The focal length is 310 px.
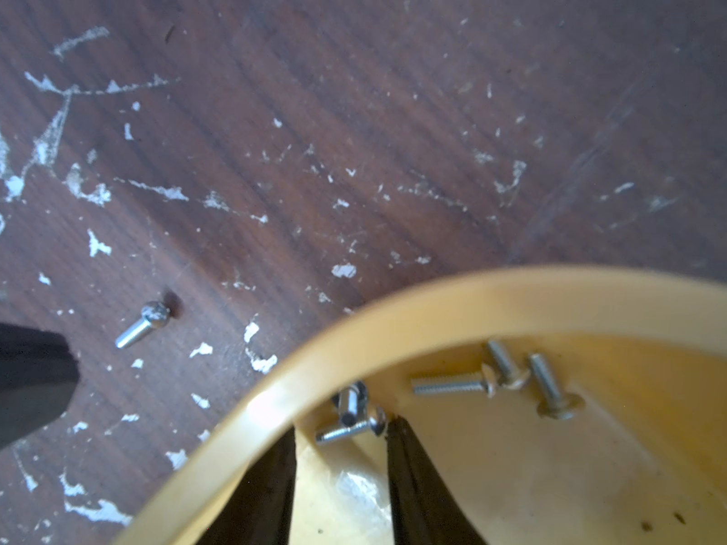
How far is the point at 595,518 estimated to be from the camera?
98mm

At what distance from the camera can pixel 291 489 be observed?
8.8 cm

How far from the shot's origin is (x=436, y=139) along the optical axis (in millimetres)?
93

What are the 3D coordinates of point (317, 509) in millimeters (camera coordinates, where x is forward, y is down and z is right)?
(104, 75, -16)

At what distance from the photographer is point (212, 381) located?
4.20 inches

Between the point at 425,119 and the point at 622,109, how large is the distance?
52 mm

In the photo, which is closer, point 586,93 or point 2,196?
point 586,93

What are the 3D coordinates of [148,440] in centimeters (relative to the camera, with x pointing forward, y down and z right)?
(11.1, 6.0, -8.3)

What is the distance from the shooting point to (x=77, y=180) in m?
0.105

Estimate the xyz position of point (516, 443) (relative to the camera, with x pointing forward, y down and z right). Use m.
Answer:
(0.098, 0.048, 0.046)

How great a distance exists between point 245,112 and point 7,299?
124 mm

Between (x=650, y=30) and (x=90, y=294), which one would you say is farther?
(x=90, y=294)

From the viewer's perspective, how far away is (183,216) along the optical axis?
103 millimetres

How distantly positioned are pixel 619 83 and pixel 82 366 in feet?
0.652

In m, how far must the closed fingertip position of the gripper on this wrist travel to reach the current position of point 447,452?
0.035

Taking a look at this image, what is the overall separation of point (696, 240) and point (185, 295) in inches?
6.07

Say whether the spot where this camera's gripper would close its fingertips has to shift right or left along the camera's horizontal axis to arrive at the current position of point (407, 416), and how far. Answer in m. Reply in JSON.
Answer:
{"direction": "right", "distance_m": 0.022}

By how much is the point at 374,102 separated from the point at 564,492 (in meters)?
0.123

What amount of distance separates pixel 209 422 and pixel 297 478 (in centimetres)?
3.7

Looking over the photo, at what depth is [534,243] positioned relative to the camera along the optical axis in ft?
0.306

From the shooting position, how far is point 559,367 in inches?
3.76

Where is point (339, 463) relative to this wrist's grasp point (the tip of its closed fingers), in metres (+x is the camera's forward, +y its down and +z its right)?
(0.006, 0.010, 0.000)

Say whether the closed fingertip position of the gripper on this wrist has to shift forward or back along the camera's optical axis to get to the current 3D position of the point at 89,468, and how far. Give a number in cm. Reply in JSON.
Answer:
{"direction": "forward", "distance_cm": 1.9}

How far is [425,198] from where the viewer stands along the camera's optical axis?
95mm
